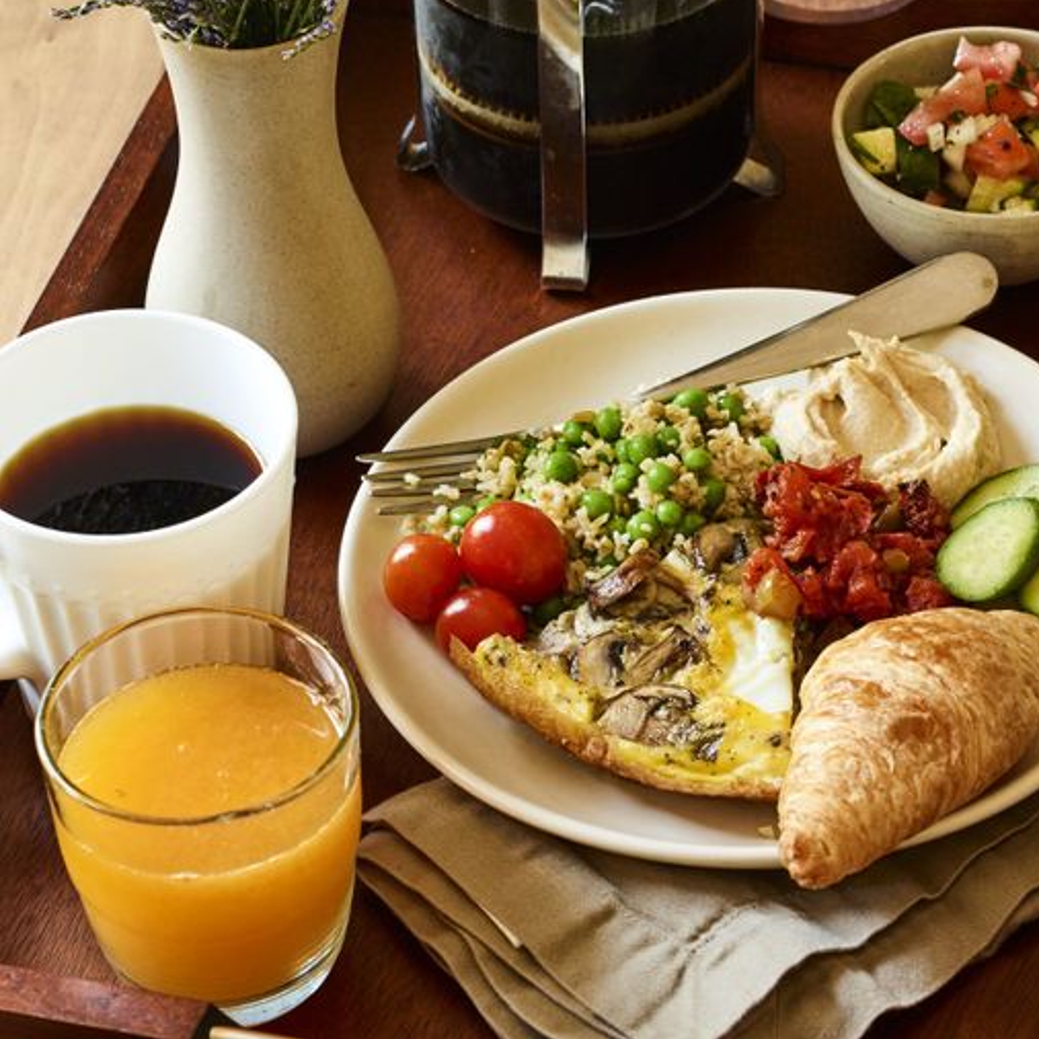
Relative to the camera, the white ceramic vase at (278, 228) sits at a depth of 979 millimetres.
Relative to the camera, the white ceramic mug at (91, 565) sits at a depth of 878 millimetres.
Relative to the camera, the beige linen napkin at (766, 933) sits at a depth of 879 millimetres.
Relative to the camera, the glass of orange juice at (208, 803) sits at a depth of 851 millimetres.
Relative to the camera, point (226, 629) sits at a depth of 875 millimetres.
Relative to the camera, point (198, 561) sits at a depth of 888 millimetres.
